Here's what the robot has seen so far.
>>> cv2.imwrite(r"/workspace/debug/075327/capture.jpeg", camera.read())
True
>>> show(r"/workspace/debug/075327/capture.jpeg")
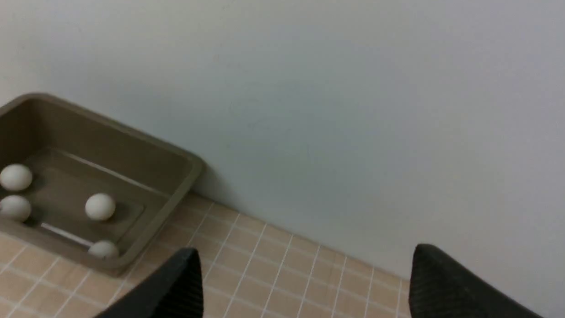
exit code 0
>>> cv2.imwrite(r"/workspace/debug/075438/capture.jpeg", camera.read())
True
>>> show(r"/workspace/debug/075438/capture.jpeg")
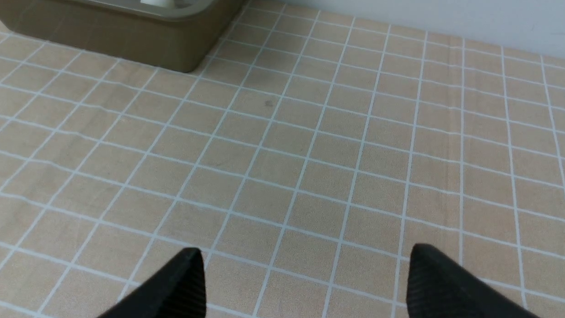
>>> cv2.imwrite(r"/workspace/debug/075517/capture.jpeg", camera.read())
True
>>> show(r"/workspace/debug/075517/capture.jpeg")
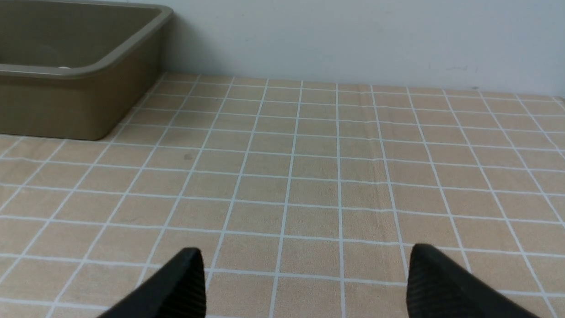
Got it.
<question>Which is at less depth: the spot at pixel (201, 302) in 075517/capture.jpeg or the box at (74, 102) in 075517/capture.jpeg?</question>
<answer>spot at pixel (201, 302) in 075517/capture.jpeg</answer>
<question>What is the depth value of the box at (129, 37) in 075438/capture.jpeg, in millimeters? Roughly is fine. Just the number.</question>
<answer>445</answer>
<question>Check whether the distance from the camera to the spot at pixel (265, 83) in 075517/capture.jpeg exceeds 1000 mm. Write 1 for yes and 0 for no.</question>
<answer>0</answer>
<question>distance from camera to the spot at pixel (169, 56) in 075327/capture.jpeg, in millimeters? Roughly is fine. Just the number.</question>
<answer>542</answer>
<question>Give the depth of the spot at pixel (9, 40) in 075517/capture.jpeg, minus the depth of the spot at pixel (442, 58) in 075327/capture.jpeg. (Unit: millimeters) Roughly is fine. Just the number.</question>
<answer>154</answer>
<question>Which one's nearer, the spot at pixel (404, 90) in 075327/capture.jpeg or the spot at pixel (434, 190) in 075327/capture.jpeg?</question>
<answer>spot at pixel (404, 90) in 075327/capture.jpeg</answer>
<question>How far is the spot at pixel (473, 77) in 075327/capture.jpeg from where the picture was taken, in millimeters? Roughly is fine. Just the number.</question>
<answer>430</answer>
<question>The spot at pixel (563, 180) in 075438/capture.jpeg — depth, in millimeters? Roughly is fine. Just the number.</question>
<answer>391</answer>
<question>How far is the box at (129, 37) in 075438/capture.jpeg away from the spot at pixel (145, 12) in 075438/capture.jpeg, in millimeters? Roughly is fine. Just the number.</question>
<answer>67</answer>
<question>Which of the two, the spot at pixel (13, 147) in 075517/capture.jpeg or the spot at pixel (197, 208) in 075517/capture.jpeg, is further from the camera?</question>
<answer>spot at pixel (13, 147) in 075517/capture.jpeg</answer>
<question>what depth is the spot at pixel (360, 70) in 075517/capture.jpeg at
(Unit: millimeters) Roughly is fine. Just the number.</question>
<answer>579</answer>
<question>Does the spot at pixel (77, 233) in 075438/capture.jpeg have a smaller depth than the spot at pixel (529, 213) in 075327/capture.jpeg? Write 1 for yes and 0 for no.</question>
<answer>1</answer>
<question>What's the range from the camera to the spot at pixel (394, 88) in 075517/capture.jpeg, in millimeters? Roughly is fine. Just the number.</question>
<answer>574</answer>
